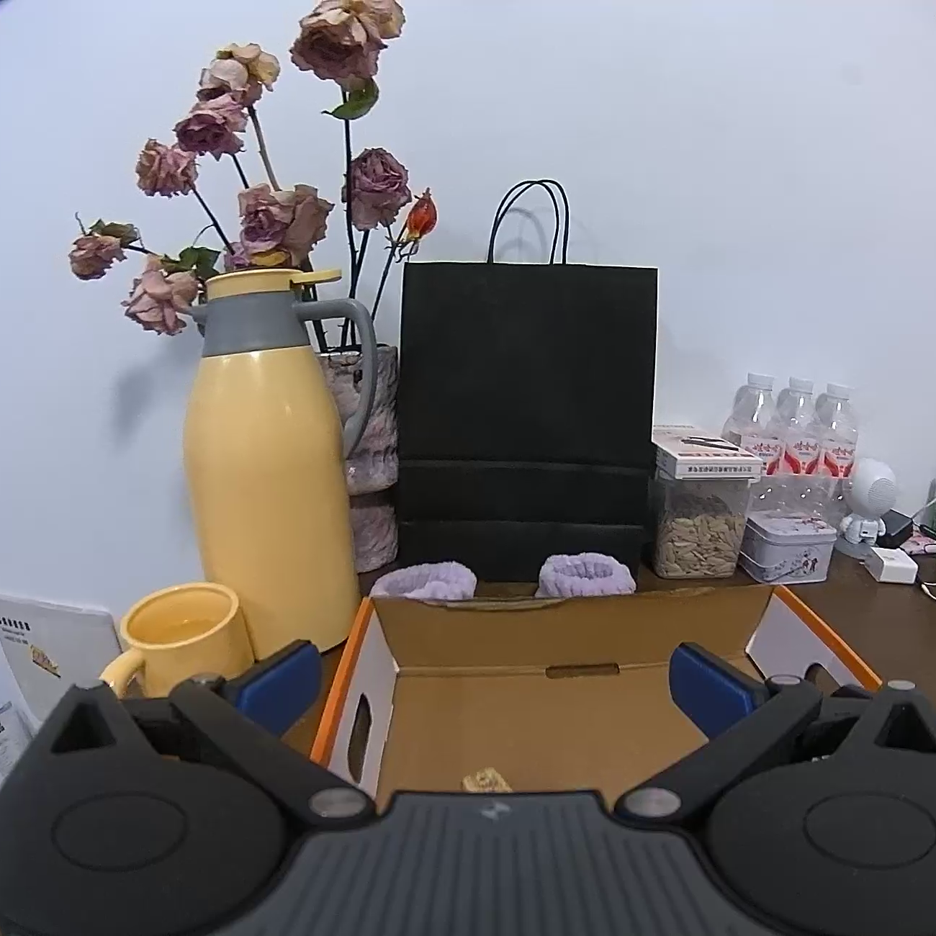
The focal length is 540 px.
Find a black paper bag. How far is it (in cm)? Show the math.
Position in the image: (525, 425)
Endpoints: (399, 377), (653, 383)
Size in pixels = √((653 − 399)² + (383 − 377)²) = 254 px
True size ≈ 24.9 cm
Depth = focal length × true size ÷ size in pixels = 540 × 24.9 ÷ 254 = 52.9 cm
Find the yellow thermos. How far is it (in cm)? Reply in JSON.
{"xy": [266, 489], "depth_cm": 37.1}
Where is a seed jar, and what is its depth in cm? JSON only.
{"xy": [701, 529], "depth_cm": 54.4}
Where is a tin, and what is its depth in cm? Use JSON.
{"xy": [788, 549], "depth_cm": 53.3}
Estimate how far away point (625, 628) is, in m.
0.40
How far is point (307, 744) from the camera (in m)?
0.32
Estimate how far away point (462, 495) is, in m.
0.55
